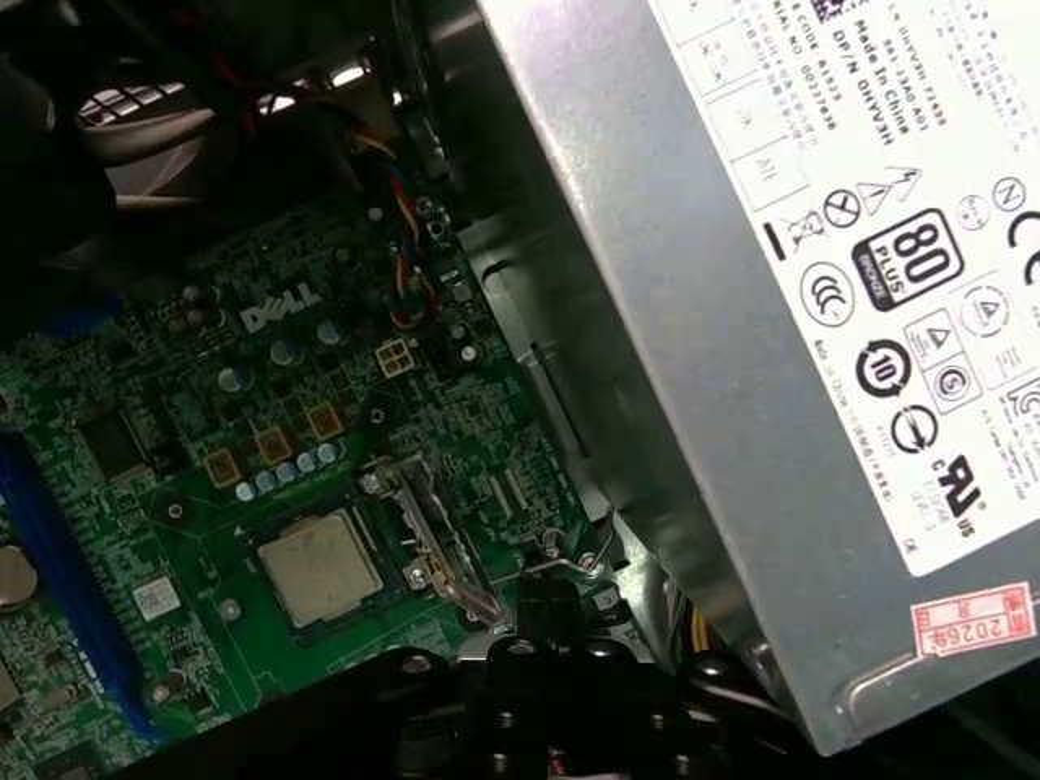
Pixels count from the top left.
I want to know how far the grey power supply at pixel x=780, y=325 is from the camera. I need it in meters. No need to be exact. Number only.
0.08
Kindly provide the distance between the cpu at pixel x=320, y=566 and the grey power supply at pixel x=780, y=325. I need it in meters. No need to be exact. Number only.
0.18
Would the cpu at pixel x=320, y=566 go between two walls 0.019 meters apart? Yes or no?
no
If I'm looking through this camera, how far away is the cpu at pixel x=320, y=566 (meters)? No need to be exact. Number only.
0.21
